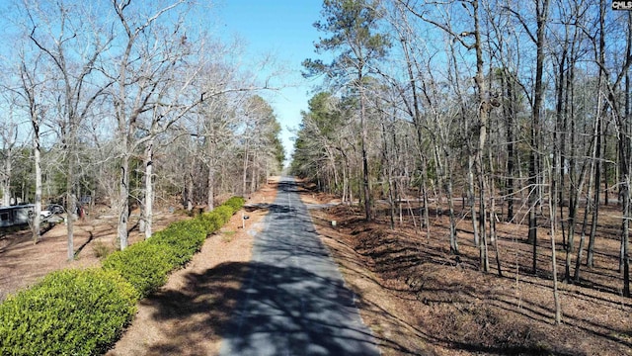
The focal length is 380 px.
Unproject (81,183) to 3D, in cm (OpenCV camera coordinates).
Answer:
(-1916, 44, 3072)

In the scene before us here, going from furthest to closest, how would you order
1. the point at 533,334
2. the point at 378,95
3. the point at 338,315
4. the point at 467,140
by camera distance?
the point at 378,95
the point at 467,140
the point at 338,315
the point at 533,334

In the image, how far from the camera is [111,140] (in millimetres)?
11258

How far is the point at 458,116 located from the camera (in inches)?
541

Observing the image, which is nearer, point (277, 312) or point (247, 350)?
point (247, 350)

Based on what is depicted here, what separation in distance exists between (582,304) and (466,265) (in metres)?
3.24

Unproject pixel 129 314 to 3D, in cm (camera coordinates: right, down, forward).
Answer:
(-332, 244, 670)

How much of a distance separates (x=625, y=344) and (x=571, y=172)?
5.81 metres

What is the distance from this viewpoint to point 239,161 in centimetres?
3591

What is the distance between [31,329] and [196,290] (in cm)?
515

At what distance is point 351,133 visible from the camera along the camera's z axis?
24359mm

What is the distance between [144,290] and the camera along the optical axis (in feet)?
26.4

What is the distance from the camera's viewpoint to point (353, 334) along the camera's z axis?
22.9 ft

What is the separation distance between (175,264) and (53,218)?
995 inches

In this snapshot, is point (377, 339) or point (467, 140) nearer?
point (377, 339)

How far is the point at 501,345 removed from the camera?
20.6 feet

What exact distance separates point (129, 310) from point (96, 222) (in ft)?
71.8

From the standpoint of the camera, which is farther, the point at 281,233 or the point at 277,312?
the point at 281,233

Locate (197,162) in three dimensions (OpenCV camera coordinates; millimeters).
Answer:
(-8467, -1089, 26750)

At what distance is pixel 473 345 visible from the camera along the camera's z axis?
6555 mm

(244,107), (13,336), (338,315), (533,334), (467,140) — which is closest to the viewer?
(13,336)

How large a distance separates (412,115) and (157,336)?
906 centimetres

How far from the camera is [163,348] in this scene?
648cm
